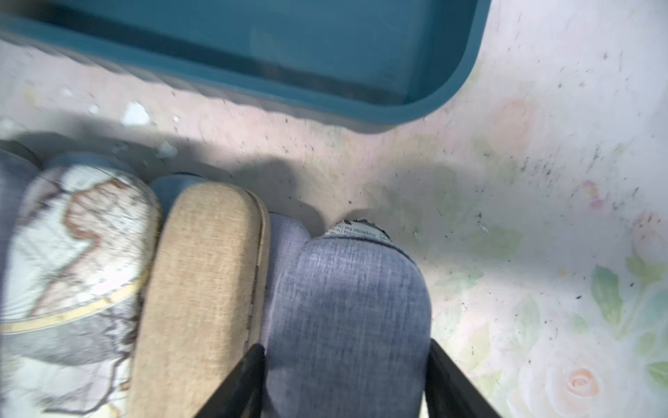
Q1. Please determine how far apart the worktop located at 506,180 and point 196,153 are. Answer in centimeters.
A1. 26.0

Q2. Give the pixel coordinates of a blue case.
A2. 347,308

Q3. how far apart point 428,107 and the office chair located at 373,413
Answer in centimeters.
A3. No office chair in view.

